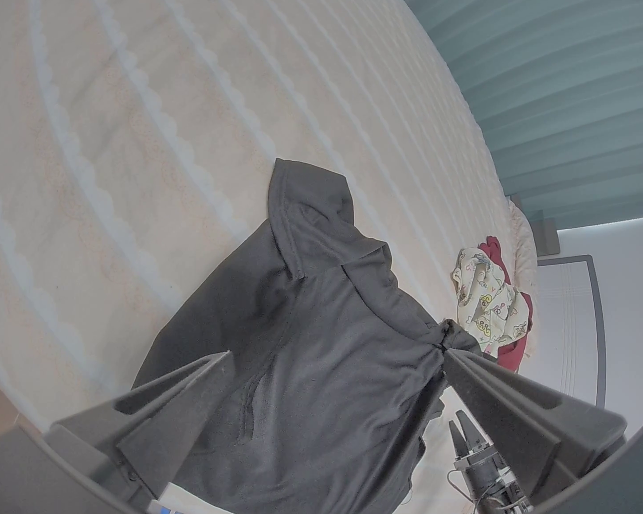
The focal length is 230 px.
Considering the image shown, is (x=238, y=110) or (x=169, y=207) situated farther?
(x=238, y=110)

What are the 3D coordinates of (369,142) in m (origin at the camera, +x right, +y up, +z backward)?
(0.069, 0.169, -0.311)

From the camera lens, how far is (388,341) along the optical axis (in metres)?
0.29

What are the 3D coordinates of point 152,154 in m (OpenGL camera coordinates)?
(-0.136, 0.079, -0.149)

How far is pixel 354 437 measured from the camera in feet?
0.78

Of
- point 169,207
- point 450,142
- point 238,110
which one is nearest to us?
point 169,207

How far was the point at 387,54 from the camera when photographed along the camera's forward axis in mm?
398

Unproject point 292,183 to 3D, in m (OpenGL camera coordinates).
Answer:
(-0.028, 0.069, -0.210)

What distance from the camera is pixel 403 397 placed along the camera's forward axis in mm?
299

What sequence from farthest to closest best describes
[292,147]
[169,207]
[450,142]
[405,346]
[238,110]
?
[450,142], [405,346], [292,147], [238,110], [169,207]

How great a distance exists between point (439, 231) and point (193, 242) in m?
0.41

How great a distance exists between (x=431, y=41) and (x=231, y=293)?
122.2cm

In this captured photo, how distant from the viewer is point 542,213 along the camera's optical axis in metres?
1.20

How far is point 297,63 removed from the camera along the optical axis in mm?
243

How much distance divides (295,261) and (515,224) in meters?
1.28

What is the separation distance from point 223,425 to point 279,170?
22.8cm

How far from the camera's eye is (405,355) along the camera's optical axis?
303mm

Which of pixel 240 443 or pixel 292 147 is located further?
pixel 292 147

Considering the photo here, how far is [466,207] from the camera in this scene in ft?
1.75

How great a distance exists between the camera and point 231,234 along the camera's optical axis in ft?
0.61

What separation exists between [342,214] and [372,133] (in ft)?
0.57

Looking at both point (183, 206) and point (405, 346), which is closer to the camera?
point (183, 206)

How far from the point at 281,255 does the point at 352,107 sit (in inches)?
9.93
